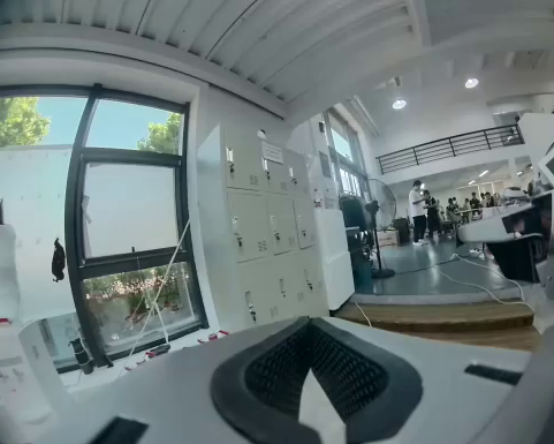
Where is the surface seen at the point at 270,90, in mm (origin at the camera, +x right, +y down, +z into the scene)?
(-147, -1712, 2016)

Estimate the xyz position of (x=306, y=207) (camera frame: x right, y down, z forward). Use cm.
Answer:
(27.0, -13.9, 156.6)

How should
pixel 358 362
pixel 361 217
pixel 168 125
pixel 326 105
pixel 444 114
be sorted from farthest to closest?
pixel 444 114 > pixel 361 217 > pixel 326 105 > pixel 168 125 > pixel 358 362

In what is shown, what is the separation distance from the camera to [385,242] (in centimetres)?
444.1

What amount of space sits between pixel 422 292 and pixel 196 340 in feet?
6.87

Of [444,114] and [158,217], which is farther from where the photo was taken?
[444,114]

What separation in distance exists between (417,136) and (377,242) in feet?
17.33

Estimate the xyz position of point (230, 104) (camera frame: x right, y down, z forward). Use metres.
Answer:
(-0.545, -1.293, 1.757)

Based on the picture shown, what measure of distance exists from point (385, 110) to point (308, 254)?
689.7 centimetres

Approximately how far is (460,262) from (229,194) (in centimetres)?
297.9

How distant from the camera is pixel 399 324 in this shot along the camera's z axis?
1063mm

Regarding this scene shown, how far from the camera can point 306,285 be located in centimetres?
136.6

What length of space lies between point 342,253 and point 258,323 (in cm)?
119.3

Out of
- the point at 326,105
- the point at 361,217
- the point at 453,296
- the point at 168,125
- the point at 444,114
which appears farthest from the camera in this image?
the point at 444,114

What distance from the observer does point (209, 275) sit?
1240 mm

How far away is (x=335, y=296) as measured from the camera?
1.52 metres

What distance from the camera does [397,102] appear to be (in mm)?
4547

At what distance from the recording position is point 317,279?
4.857 ft

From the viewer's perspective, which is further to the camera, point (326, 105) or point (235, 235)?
point (326, 105)

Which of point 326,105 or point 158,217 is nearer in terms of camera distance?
point 158,217

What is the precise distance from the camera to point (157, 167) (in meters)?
1.44

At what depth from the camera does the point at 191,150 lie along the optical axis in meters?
1.48

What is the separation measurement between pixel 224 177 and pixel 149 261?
2.995 feet
